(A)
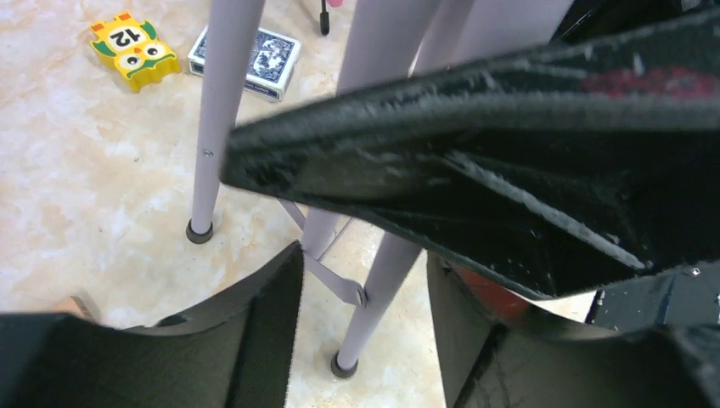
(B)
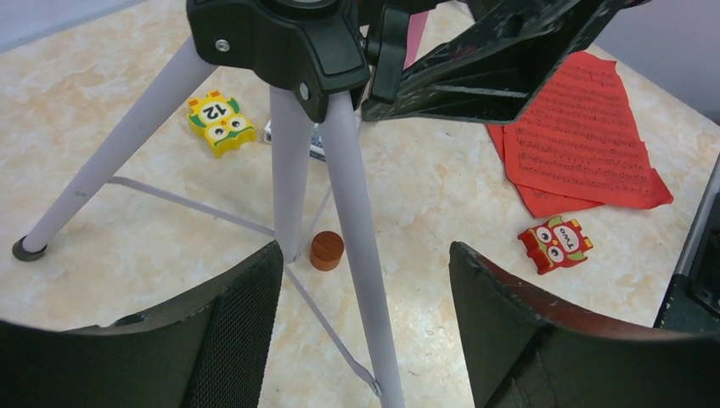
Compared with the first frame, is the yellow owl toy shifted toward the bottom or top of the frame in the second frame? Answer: bottom
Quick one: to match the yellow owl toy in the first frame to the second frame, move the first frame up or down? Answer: down
